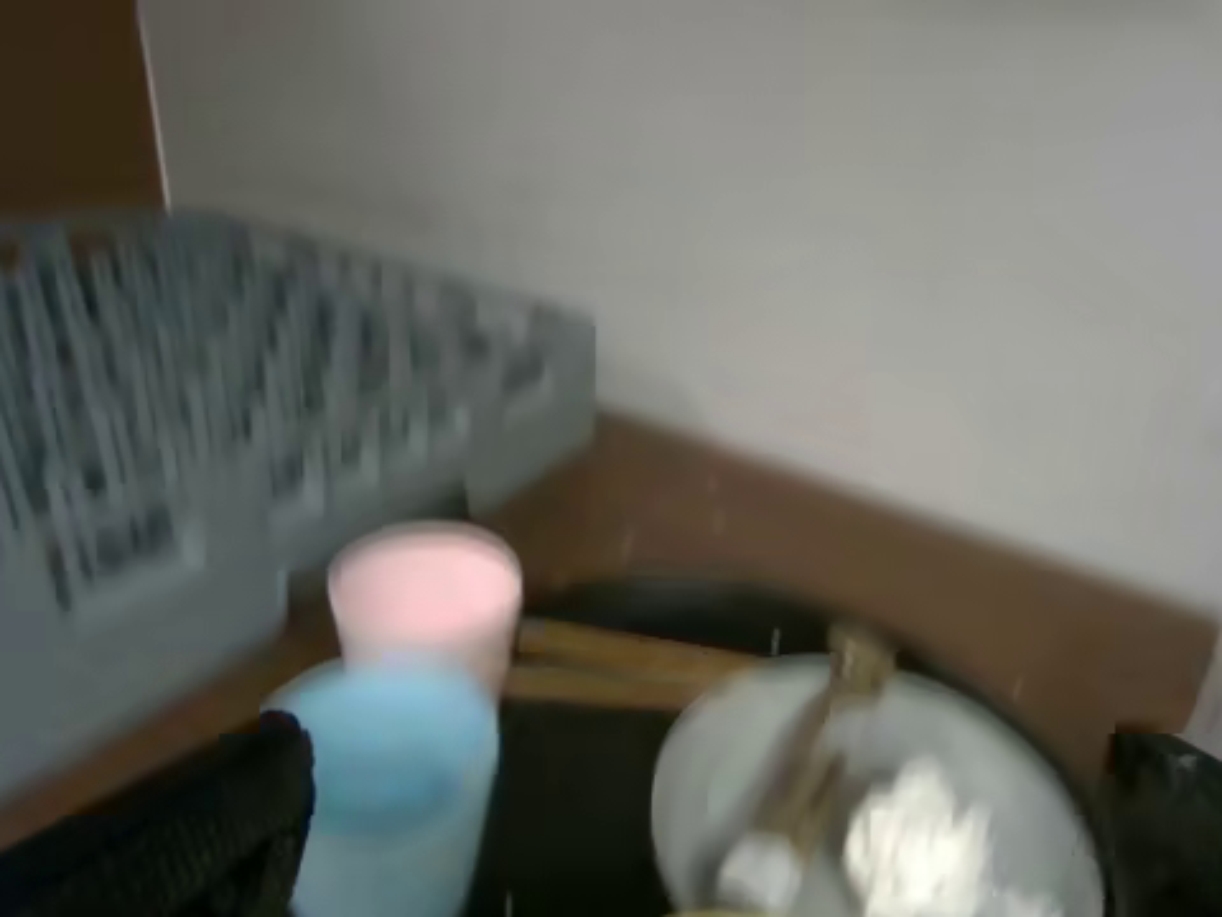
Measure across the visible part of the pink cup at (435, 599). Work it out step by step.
Actual size ≈ 7.9 cm
Edge pixels: (328, 578), (515, 616)
Size in the image = sqrt((515 - 328)^2 + (616 - 578)^2) = 191 px
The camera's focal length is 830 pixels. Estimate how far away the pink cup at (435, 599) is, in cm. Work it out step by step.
Depth = focal length * actual size / size in the image = 830 * 7.9 / 191 = 34.3 cm
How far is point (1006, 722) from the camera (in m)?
0.426
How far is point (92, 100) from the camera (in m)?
0.870
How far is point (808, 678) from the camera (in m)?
0.434
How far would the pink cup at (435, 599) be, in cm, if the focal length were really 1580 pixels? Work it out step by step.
Depth = focal length * actual size / size in the image = 1580 * 7.9 / 191 = 65.4 cm
